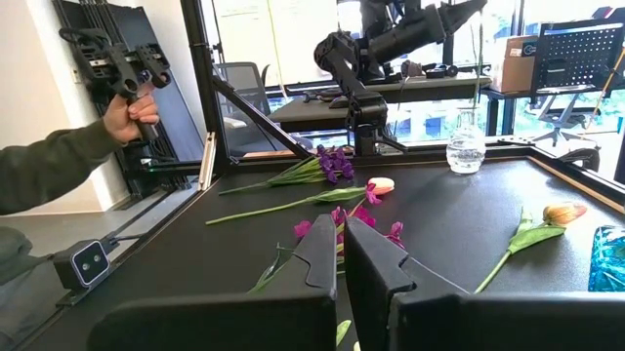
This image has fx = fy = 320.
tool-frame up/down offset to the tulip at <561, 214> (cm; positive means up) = -13
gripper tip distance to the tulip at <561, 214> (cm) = 43
